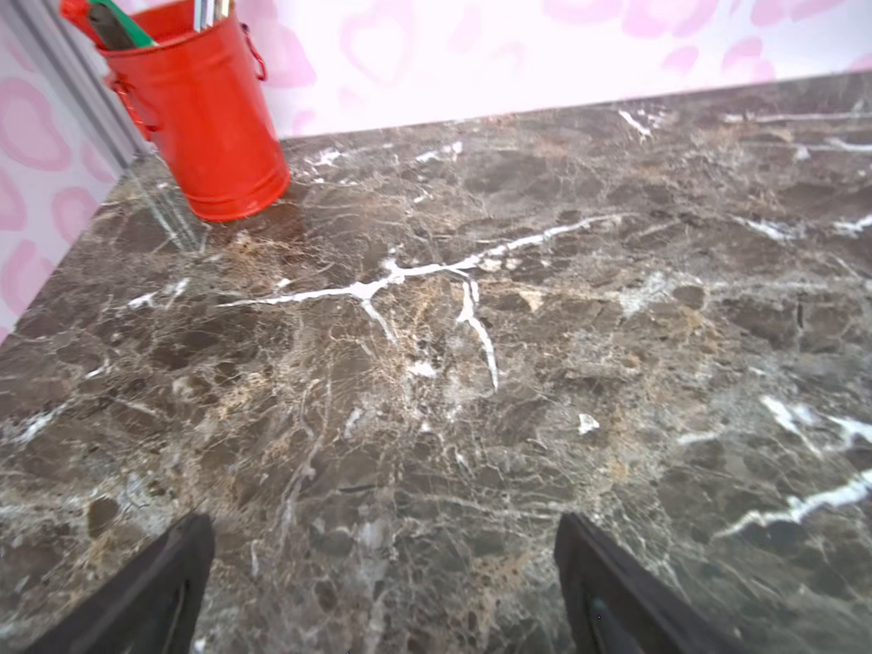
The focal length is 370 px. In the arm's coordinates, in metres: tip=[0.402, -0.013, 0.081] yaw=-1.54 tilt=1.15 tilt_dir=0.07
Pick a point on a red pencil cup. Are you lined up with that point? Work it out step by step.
Red pencil cup: pixel (210, 113)
Where the gripper would land if it went straight down: (397, 574)
Offset right in the picture ≈ -0.116 m
Offset up in the picture ≈ 0.238 m
Picture right, in the arm's axes = (cos(yaw), sin(yaw)) = (cos(-1.54), sin(-1.54)) = (0.031, -1.000)
Picture up, in the arm's axes = (-sin(yaw), cos(yaw)) = (1.000, 0.031)
Move = offset right × picture right + offset up × picture up = -0.116 × (0.031, -1.000) + 0.238 × (1.000, 0.031) = (0.234, 0.123) m
Goal = tip + move = (0.402, -0.013) + (0.234, 0.123) = (0.636, 0.110) m
Length of the move = √(0.234² + 0.123²) = 0.264 m
Lined up (within 0.02 m)? 0.264 ≥ 0.02, so no
